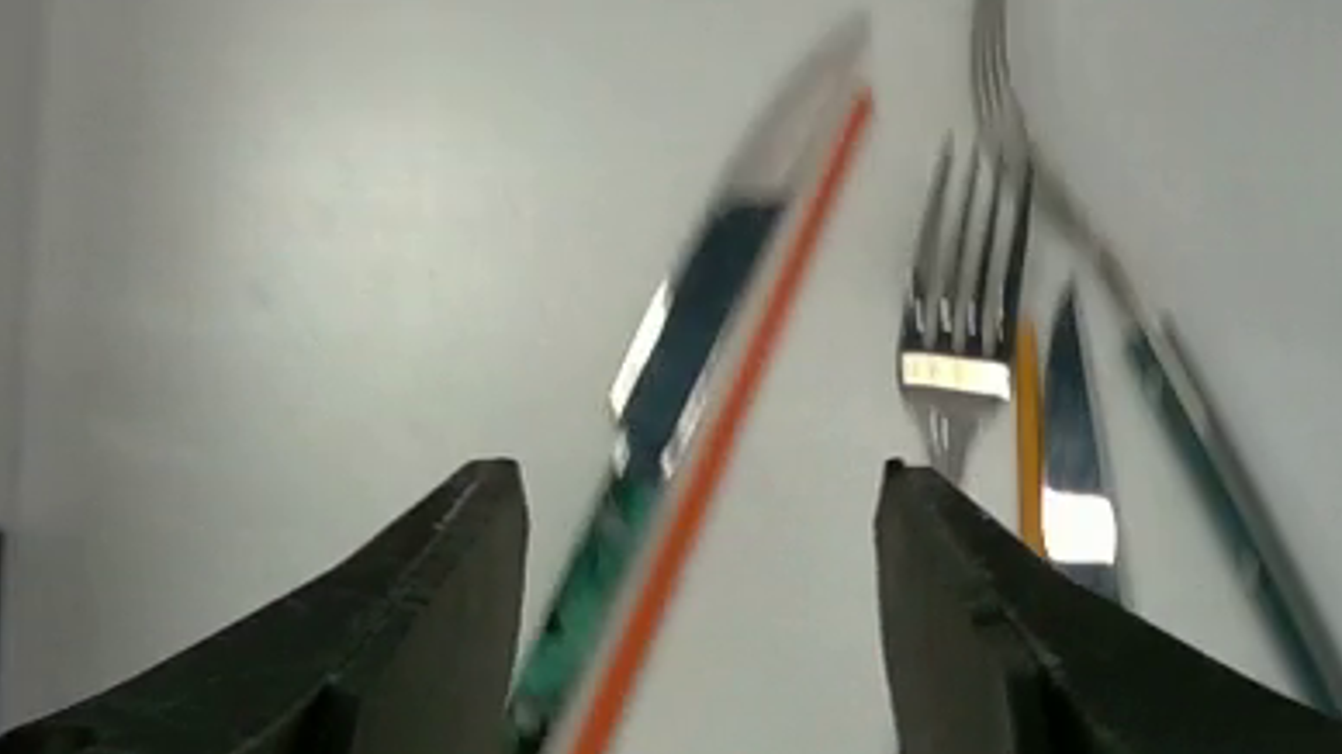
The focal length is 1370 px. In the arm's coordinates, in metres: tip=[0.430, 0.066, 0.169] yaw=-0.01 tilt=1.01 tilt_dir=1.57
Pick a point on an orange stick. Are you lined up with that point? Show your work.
Orange stick: at (696, 492)
Going straight down, the gripper lands at: (714, 503)
Gap right in the picture ≈ -0.004 m
Gap up in the picture ≈ 0.003 m
Picture right, in the arm's axes = (cos(yaw), sin(yaw)) = (cos(-0.01), sin(-0.01)) = (1.000, -0.010)
Picture up, in the arm's axes = (-sin(yaw), cos(yaw)) = (0.010, 1.000)
Move = gap right × picture right + gap up × picture up = -0.004 × (1.000, -0.010) + 0.003 × (0.010, 1.000) = (-0.004, 0.003) m
Goal = tip + move = (0.430, 0.066) + (-0.004, 0.003) = (0.426, 0.069) m
Length of the move = √((-0.004)² + 0.003²) = 0.005 m
Lined up (within 0.02 m)? 0.005 < 0.02, so yes
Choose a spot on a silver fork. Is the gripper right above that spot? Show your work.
Silver fork: at (973, 299)
Going straight down, the gripper lands at: (714, 503)
Gap right in the picture ≈ 0.060 m
Gap up in the picture ≈ 0.047 m
Picture right, in the arm's axes = (cos(yaw), sin(yaw)) = (cos(-0.01), sin(-0.01)) = (1.000, -0.010)
Picture up, in the arm's axes = (-sin(yaw), cos(yaw)) = (0.010, 1.000)
Move = gap right × picture right + gap up × picture up = 0.060 × (1.000, -0.010) + 0.047 × (0.010, 1.000) = (0.060, 0.046) m
Goal = tip + move = (0.430, 0.066) + (0.060, 0.046) = (0.490, 0.112) m
Length of the move = √(0.060² + 0.046²) = 0.076 m
Lined up (within 0.02 m)? 0.076 ≥ 0.02, so no
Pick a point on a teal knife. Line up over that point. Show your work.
Teal knife: at (679, 354)
Going straight down, the gripper lands at: (714, 503)
Gap right in the picture ≈ -0.008 m
Gap up in the picture ≈ 0.035 m
Picture right, in the arm's axes = (cos(yaw), sin(yaw)) = (cos(-0.01), sin(-0.01)) = (1.000, -0.010)
Picture up, in the arm's axes = (-sin(yaw), cos(yaw)) = (0.010, 1.000)
Move = gap right × picture right + gap up × picture up = -0.008 × (1.000, -0.010) + 0.035 × (0.010, 1.000) = (-0.008, 0.035) m
Goal = tip + move = (0.430, 0.066) + (-0.008, 0.035) = (0.422, 0.101) m
Length of the move = √((-0.008)² + 0.035²) = 0.036 m
Already lined up (within 0.02 m)? 0.036 ≥ 0.02, so no
